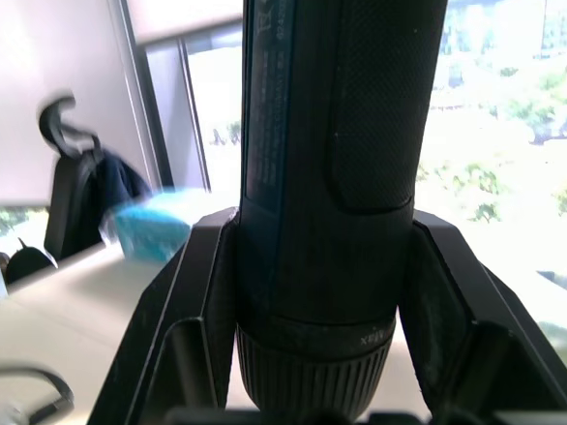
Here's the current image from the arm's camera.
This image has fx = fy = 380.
1. Let me check the distance from the spot at pixel (395, 309) to the spot at pixel (359, 353). Measure in centimeters. Format: JSON
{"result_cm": 1.2}
2. Measure the straight-line distance from the spot at pixel (350, 362) to the spot at pixel (374, 381). Measure in centimeters. Format: JSON
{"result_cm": 1.5}
3. In this picture, how far from the camera is the spot at pixel (466, 335), in centimeters? Format: JSON
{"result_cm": 6.2}
4. How far into the scene is the spot at pixel (374, 381), counting from the camera, in centimeters? Format: JSON
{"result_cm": 8.9}
5. Depth to the spot at pixel (350, 362), please. Measure in centimeters. Format: JSON
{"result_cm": 7.9}
6. I'd like the distance from the camera to the spot at pixel (249, 60). Measure in centimeters. Format: JSON
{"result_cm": 6.9}
